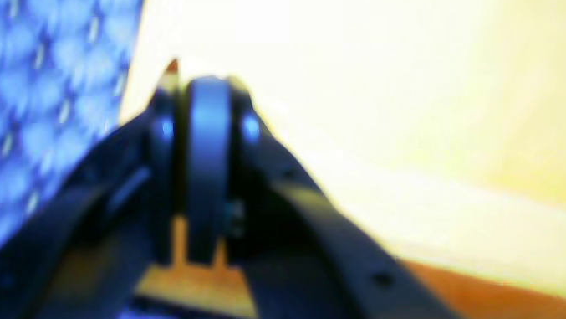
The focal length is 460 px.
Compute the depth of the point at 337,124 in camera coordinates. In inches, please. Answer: 9.2 in.
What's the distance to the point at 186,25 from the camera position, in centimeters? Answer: 20.9 cm.
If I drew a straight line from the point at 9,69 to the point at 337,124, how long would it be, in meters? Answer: 0.156 m.
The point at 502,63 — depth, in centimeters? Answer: 27.5 cm.
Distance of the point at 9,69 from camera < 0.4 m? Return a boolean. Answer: True
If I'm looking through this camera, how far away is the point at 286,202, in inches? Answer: 3.3 in.
